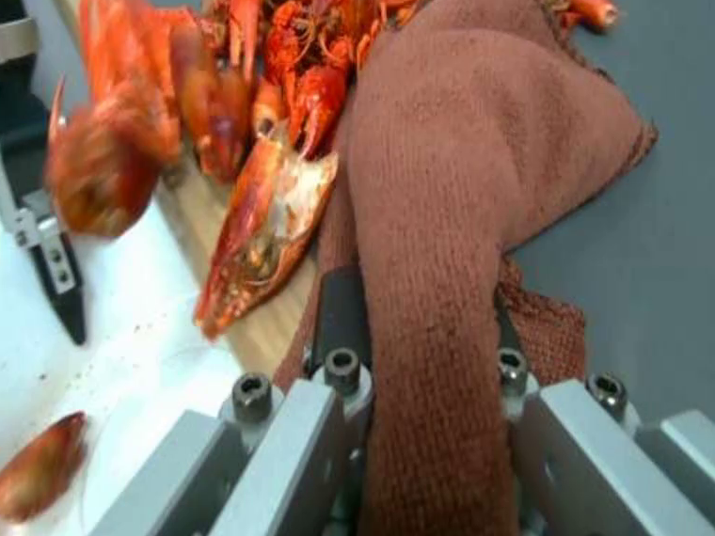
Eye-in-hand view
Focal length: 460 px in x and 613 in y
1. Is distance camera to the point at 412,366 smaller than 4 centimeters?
no
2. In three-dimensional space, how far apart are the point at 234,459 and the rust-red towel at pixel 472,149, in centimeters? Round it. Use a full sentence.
The 3D distance between the point at 234,459 and the rust-red towel at pixel 472,149 comes to 7 centimeters.
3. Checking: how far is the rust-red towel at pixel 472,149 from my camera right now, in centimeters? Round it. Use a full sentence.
The range from the camera to the rust-red towel at pixel 472,149 is 11 centimeters.
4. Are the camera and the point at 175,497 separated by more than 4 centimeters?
yes
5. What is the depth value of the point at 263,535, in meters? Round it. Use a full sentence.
The camera sees the point at 263,535 at a depth of 0.06 meters.
